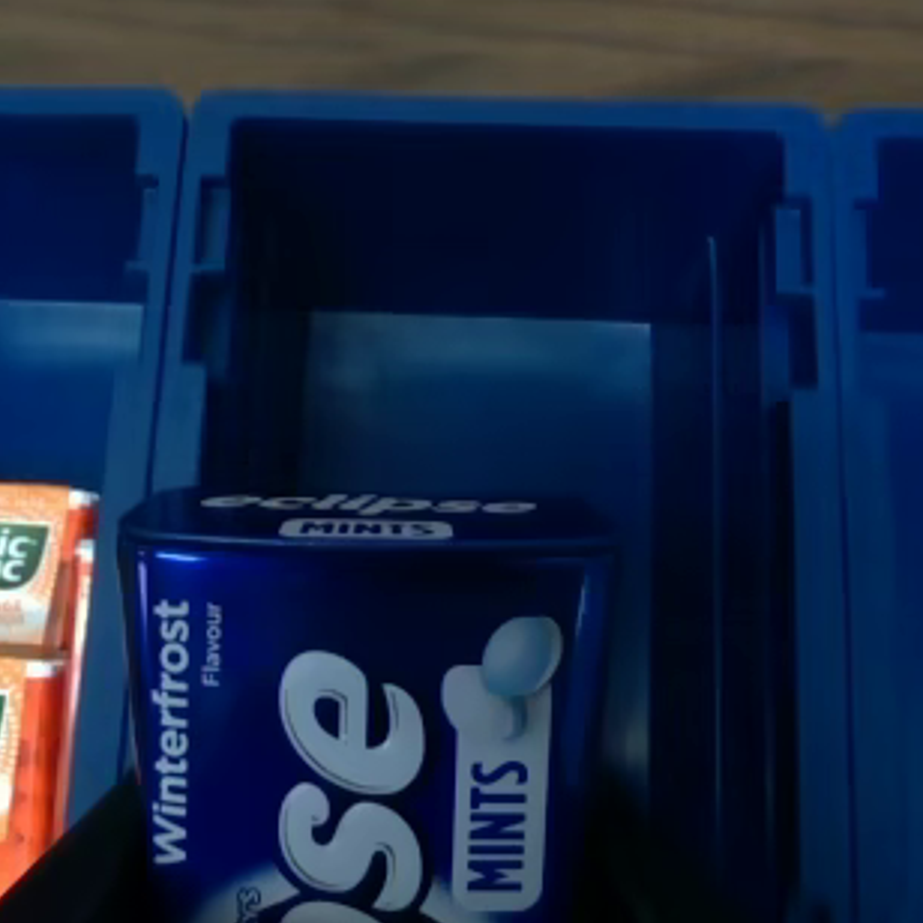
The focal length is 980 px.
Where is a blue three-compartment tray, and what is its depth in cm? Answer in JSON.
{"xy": [184, 250], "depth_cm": 15.1}
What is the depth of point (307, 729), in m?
0.065
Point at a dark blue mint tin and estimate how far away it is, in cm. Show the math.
Location: (364, 735)
Edges: (136, 746), (591, 746)
Apparent size = 591 - 136 = 455 px
True size ~ 3.2 cm
Depth = focal length * true size / apparent size = 980 * 3.2 / 455 = 6.9 cm
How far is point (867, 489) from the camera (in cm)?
13.8
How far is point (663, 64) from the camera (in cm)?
24.2
